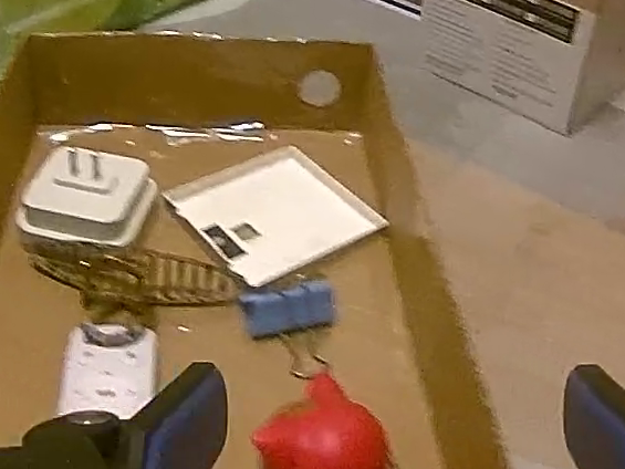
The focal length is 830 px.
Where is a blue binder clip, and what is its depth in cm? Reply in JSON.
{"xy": [289, 309], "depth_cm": 36.8}
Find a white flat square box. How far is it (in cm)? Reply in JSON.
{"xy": [274, 215], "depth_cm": 43.9}
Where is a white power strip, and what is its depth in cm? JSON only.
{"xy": [108, 370], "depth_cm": 32.4}
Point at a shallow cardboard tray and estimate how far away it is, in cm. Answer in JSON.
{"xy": [416, 247], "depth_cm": 37.8}
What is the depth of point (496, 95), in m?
0.58
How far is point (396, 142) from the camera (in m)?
0.42
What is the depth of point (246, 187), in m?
0.46
